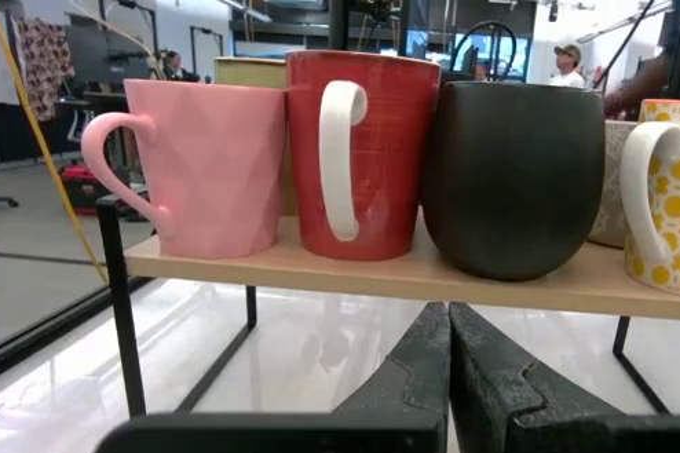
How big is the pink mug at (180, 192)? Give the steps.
True size ≈ 10.3 cm
Edges: (177, 255), (187, 83)
Size in the image = √((187 - 177)² + (255 - 83)²) = 172 px
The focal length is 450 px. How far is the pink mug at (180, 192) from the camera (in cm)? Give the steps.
Distance = focal length × true size / size in the image = 450 × 10.3 / 172 = 26.9 cm
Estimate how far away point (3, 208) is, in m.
3.802
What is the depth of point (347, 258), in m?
0.289
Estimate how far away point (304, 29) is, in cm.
466.3
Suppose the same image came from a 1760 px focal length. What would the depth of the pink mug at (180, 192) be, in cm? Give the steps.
Distance = focal length × true size / size in the image = 1760 × 10.3 / 172 = 105.4 cm
